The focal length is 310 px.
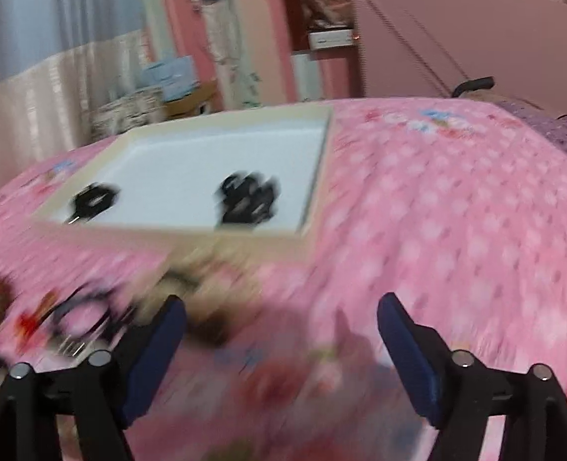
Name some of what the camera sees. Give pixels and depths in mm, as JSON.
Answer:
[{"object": "box", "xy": [174, 233], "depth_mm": 210}]

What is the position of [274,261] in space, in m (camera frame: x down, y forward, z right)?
(0.021, 0.207, -0.006)

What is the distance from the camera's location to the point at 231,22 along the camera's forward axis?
89.5 cm

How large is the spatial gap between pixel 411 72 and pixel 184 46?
81.9 cm

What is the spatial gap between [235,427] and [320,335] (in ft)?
0.223

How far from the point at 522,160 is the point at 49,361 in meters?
0.470

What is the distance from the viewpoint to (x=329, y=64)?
0.969m

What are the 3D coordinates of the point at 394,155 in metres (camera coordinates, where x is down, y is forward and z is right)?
(-0.072, 0.281, 0.109)

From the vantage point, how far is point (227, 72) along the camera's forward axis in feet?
3.349

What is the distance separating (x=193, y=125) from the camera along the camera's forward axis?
1.353 feet

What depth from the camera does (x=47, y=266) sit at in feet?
0.818

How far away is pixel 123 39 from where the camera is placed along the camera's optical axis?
2.932 ft

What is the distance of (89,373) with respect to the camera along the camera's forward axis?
6.3 centimetres

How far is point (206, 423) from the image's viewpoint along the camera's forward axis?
12.9cm

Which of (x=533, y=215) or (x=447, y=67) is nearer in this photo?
(x=533, y=215)

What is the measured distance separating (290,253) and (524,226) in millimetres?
184

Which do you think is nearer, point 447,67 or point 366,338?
point 366,338

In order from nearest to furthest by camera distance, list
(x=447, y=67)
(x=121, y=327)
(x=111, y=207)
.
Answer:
1. (x=121, y=327)
2. (x=111, y=207)
3. (x=447, y=67)
